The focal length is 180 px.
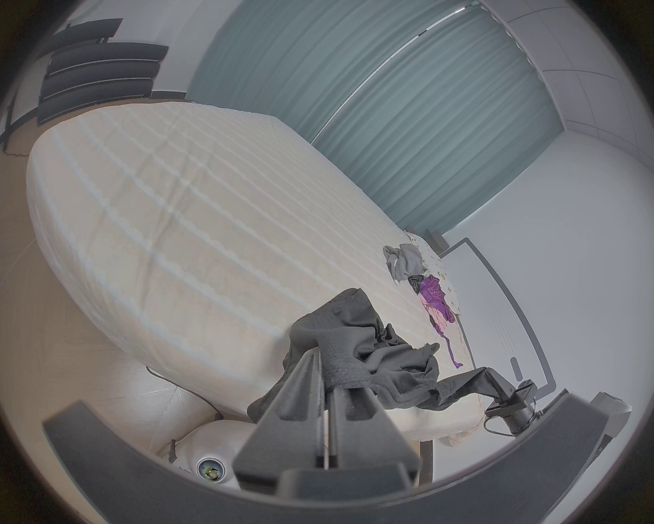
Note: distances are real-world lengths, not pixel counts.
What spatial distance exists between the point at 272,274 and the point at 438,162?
182.8 centimetres

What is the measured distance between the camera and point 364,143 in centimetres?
138.5

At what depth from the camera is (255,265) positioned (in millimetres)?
288

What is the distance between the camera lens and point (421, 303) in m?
0.770

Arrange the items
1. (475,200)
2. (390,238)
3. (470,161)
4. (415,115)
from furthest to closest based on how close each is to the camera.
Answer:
(475,200)
(470,161)
(415,115)
(390,238)

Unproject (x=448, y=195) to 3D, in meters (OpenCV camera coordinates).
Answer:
(1.257, -0.685, 1.525)

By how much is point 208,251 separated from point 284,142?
843 mm

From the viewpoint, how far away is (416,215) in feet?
5.658

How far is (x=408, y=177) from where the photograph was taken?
1.500 m

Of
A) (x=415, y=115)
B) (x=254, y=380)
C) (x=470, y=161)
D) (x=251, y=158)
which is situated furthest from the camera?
(x=470, y=161)

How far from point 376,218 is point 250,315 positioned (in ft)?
3.377

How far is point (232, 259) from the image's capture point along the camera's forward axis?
10.34 inches

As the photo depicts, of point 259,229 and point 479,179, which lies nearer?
point 259,229

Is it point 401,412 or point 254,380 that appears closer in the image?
point 254,380

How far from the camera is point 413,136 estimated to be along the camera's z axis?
126.6 centimetres

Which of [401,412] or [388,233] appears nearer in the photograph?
[401,412]

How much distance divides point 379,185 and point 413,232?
65.6 cm

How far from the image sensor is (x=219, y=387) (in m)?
0.159

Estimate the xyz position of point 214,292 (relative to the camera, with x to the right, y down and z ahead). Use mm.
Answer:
(-153, 41, 215)

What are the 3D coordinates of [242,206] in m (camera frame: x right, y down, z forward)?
(-0.177, -0.117, 0.344)

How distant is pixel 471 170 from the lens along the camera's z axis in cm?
130.9

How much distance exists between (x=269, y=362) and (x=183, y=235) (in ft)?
0.737

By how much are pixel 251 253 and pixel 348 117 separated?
1598 millimetres
